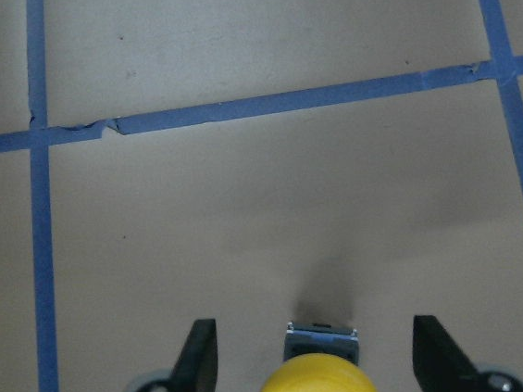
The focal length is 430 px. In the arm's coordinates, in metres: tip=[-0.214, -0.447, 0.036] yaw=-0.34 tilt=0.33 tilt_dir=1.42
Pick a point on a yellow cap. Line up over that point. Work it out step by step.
Yellow cap: at (318, 384)
Spot straight below the gripper: (313, 330)
Error right in the image ≈ 0.001 m
Error up in the image ≈ -0.010 m
Image right, in the arm's axes = (cos(yaw), sin(yaw)) = (cos(-0.34), sin(-0.34)) = (0.943, -0.333)
Image up, in the arm's axes = (-sin(yaw), cos(yaw)) = (0.333, 0.943)
Move = error right * image right + error up * image up = 0.001 * (0.943, -0.333) + (-0.010) * (0.333, 0.943) = (-0.002, -0.010) m
New position = tip + move = (-0.214, -0.447) + (-0.002, -0.010) = (-0.216, -0.457) m
Distance to move = sqrt((-0.002)^2 + (-0.010)^2) = 0.010 m
Lined up before moving (within 0.02 m)? 0.010 < 0.02, so yes
